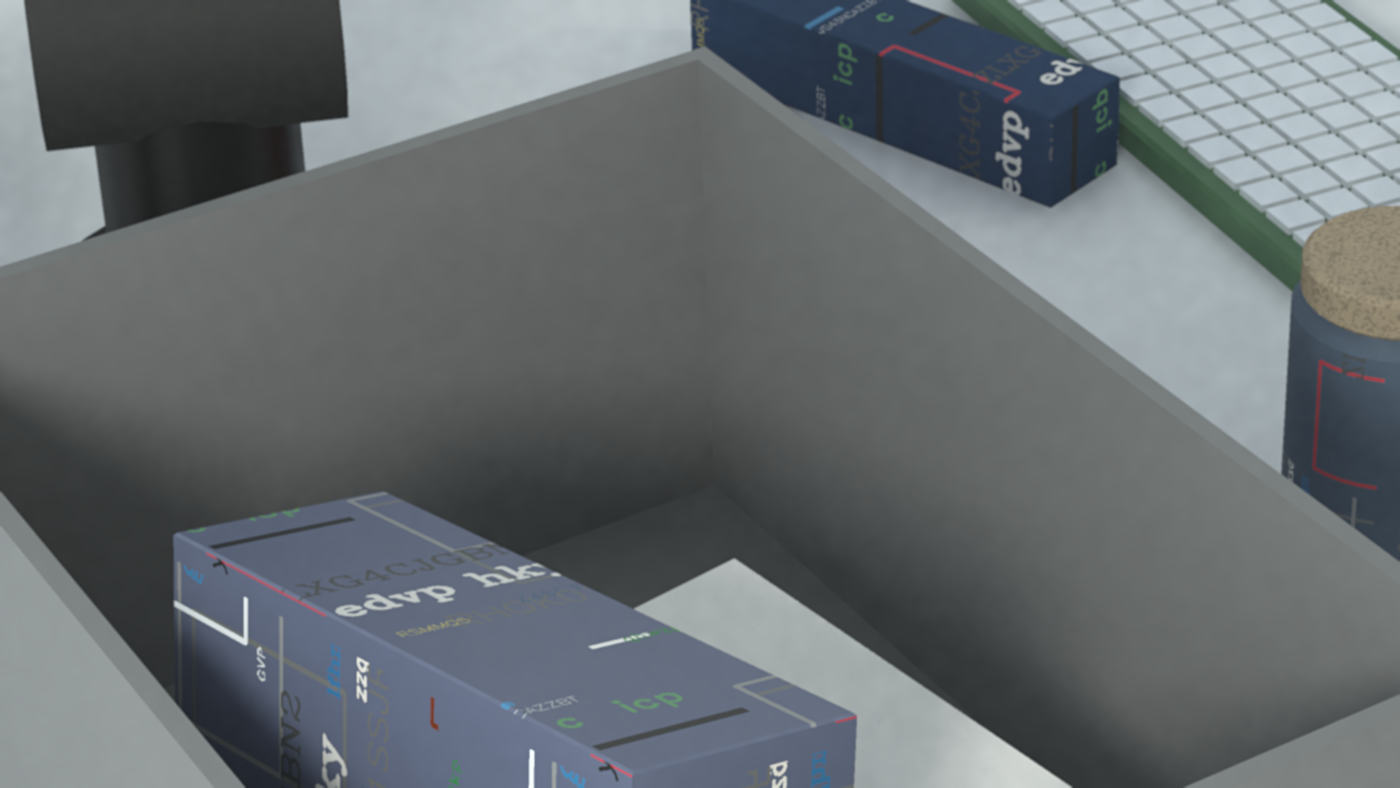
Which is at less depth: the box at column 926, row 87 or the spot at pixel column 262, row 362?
The spot at pixel column 262, row 362 sits closer.

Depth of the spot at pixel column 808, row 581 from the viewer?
Approximately 1.30 m.

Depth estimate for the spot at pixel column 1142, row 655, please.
1.13 m or so.

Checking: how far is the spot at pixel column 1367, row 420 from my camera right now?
1.23 m or so.

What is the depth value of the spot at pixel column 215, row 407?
I'd say 1.22 m.

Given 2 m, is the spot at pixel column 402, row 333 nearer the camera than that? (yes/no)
yes

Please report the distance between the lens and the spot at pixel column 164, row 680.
Depth: 1.26 m.

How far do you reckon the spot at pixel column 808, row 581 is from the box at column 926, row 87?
Straight line: 0.29 m.

